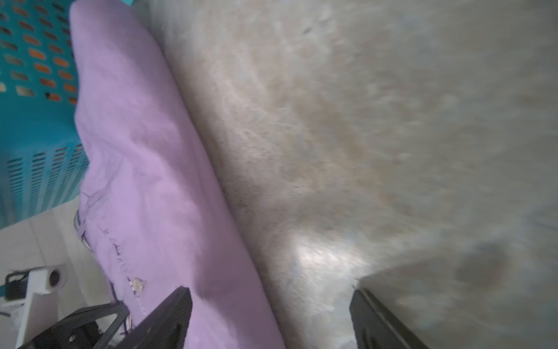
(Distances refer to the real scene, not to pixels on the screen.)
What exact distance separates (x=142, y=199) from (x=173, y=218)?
0.032 m

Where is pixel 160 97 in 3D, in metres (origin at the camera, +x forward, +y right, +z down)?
(0.111, -0.064, -0.043)

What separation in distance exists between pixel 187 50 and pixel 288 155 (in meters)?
0.093

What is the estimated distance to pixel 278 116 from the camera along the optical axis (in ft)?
0.325

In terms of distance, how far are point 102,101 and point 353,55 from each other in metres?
0.139

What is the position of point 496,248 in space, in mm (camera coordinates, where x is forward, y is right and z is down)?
(64, 74, 21)

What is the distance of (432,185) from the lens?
0.070 meters

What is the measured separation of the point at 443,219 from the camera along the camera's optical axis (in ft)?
0.232

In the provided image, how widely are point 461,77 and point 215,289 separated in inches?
5.13

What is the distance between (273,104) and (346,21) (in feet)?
0.140

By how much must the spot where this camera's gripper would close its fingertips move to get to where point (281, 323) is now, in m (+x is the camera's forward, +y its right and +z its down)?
(0.034, 0.004, 0.039)

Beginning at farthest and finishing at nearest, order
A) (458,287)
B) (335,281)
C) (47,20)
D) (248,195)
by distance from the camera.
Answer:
(47,20) > (248,195) > (335,281) > (458,287)

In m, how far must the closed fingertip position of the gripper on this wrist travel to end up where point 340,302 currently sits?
0.036

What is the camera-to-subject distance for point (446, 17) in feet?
0.198

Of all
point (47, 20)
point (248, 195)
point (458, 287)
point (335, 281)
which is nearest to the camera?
point (458, 287)

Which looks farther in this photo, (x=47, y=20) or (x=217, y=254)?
(x=47, y=20)

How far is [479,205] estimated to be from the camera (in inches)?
2.55

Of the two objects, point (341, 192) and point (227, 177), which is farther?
point (227, 177)

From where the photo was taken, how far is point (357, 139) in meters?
0.081

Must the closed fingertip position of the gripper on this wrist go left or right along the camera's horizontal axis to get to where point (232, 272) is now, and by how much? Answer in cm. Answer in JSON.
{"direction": "left", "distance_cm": 2.4}

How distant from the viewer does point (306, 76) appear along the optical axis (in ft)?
0.288

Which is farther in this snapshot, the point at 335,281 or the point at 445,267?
the point at 335,281

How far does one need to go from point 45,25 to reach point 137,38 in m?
0.108

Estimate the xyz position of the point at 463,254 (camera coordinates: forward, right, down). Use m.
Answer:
(0.069, 0.068, 0.025)

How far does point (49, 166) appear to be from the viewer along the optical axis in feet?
0.565

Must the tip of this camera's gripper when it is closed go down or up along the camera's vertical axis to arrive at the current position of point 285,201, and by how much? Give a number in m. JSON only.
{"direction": "up", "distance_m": 0.039}

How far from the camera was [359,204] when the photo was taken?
86 mm
